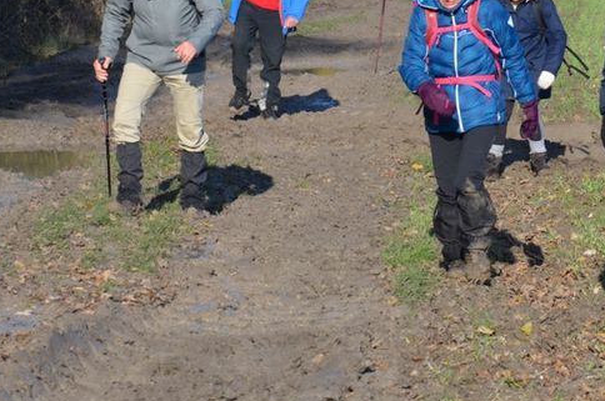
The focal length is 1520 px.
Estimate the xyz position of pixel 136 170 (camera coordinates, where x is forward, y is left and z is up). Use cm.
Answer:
(1129, 123, 22)

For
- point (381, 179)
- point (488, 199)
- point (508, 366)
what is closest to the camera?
point (508, 366)

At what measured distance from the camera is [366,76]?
19737 mm

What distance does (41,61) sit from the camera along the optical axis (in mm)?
20874

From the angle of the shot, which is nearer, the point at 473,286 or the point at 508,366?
the point at 508,366

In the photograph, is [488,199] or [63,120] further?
[63,120]

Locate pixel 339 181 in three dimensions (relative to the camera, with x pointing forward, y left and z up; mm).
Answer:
(13017, -315, 161)

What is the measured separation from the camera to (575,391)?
24.2 ft

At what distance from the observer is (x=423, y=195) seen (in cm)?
1233

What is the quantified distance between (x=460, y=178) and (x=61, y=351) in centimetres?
281

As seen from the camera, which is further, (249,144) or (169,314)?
(249,144)

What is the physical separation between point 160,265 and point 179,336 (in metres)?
1.54

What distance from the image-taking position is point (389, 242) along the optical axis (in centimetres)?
1076

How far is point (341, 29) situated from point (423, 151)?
464 inches

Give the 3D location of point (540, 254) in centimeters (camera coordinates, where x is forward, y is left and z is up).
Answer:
(1017, -159, -36)

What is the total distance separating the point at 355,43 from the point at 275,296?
14572mm

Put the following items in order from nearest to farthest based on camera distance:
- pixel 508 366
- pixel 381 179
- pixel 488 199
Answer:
pixel 508 366 < pixel 488 199 < pixel 381 179

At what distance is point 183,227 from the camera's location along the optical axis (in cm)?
1116

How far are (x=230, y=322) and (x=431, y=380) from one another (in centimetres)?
167

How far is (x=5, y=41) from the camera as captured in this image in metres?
21.2

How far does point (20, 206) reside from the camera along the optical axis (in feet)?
38.7

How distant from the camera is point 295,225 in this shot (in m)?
11.4

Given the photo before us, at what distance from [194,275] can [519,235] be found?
8.13 ft
